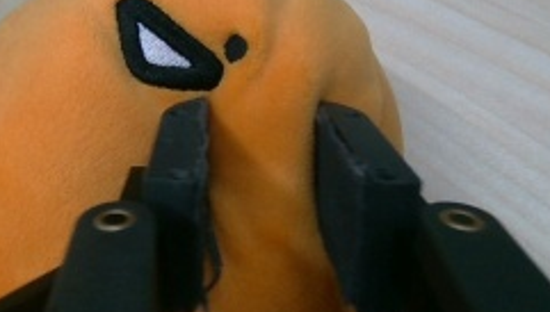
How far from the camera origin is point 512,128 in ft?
0.568

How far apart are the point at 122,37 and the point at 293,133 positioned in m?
0.039

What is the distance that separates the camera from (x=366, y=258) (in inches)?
3.07

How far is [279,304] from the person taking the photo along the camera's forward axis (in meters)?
0.093

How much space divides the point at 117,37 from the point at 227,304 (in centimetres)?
5.5

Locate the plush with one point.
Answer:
(78, 178)

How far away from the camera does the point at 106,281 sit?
57 millimetres

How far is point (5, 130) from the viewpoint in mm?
110

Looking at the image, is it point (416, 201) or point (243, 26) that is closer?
point (416, 201)

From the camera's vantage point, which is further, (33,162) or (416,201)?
(33,162)

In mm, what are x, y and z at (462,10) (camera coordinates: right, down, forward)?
(70, -56, 192)

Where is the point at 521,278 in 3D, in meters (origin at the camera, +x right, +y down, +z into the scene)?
(0.028, 0.014, 0.063)

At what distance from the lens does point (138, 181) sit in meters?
0.083

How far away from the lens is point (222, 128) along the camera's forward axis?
96 millimetres

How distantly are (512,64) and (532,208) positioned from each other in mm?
51

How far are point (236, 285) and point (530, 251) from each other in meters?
0.107

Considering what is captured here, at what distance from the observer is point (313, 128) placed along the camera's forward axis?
0.318 feet
